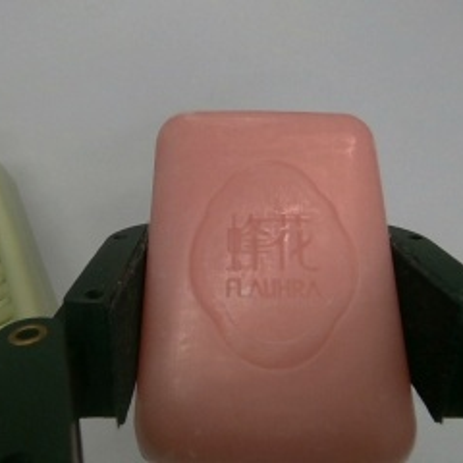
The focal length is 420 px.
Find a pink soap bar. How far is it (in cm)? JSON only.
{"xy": [272, 371], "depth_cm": 7.3}
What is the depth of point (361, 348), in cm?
7.5
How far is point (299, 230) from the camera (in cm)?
8.1
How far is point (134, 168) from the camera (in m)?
0.214
